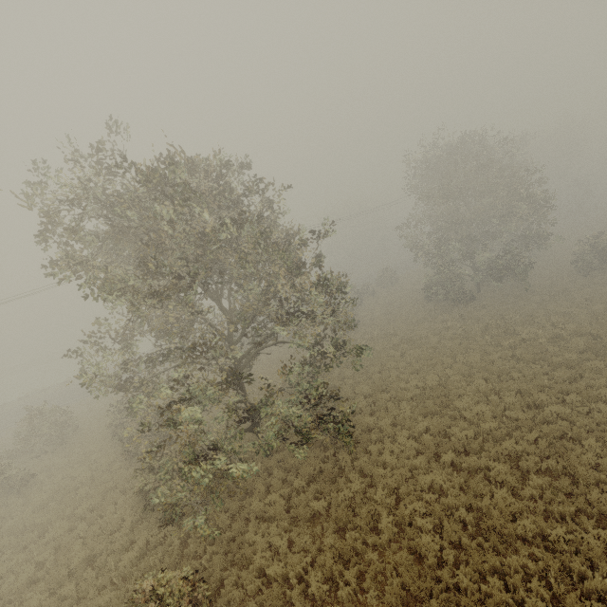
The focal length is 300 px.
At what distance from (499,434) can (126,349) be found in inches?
633

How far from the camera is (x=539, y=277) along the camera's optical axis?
2878cm

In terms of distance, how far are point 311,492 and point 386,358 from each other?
459 inches

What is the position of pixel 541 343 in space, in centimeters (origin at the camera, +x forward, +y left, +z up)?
(1748, -1369, -232)

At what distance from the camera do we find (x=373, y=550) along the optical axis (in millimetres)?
9453

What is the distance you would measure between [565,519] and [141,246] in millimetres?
15356

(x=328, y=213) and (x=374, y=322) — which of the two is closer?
(x=374, y=322)

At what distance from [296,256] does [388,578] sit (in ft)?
35.5

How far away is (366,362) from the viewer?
846 inches

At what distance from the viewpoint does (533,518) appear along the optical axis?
28.5ft

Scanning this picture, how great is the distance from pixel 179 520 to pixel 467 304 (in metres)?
25.5

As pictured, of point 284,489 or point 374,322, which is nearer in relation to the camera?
point 284,489

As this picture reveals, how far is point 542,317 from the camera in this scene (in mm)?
20391

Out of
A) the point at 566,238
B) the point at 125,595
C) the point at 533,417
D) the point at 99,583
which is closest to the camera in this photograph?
the point at 125,595

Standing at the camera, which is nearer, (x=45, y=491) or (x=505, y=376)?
(x=505, y=376)

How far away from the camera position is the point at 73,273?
29.0 ft

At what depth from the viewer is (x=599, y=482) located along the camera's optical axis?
9.58 m

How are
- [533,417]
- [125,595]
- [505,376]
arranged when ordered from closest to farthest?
[125,595]
[533,417]
[505,376]

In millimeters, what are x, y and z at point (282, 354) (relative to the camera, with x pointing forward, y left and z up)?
(27781, 1953, -4645)

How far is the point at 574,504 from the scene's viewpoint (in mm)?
8891

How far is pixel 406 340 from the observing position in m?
23.1
